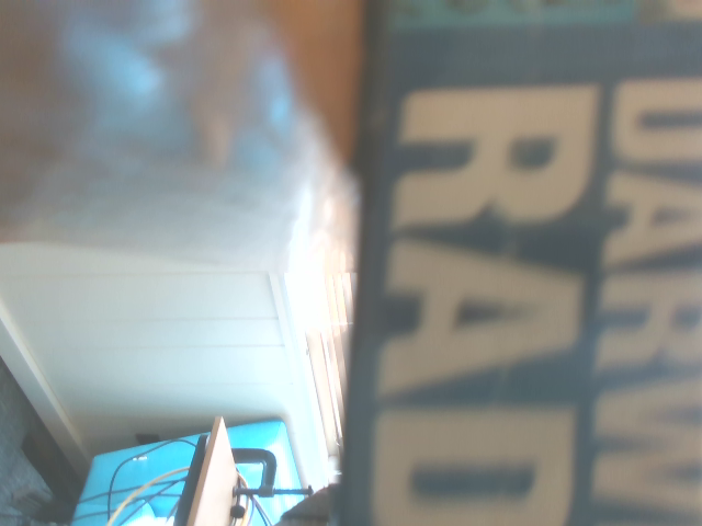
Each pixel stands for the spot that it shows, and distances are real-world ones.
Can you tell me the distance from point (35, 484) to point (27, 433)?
0.598 feet

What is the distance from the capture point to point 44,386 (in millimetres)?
2138

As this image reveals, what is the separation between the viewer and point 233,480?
4.084 ft

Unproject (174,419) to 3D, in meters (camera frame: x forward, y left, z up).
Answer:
(2.187, 0.580, -0.534)

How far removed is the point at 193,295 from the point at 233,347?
21.9 centimetres

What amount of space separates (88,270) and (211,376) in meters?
0.490

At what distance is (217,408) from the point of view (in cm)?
212.9

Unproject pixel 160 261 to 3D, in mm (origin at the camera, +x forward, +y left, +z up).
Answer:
(1747, 502, -14)

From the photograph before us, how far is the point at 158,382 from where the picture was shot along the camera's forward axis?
6.809ft

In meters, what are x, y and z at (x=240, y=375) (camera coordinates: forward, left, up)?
(2.009, 0.337, -0.361)

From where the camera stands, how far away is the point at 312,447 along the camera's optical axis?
220.8 cm

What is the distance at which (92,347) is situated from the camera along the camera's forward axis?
78.78 inches

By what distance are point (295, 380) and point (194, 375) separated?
315mm

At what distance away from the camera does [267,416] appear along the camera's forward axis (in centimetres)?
213.0

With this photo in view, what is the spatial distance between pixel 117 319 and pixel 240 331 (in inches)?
13.94

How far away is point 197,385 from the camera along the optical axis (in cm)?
206.2

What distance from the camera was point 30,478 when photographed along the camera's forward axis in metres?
2.214

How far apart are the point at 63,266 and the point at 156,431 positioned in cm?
72.6
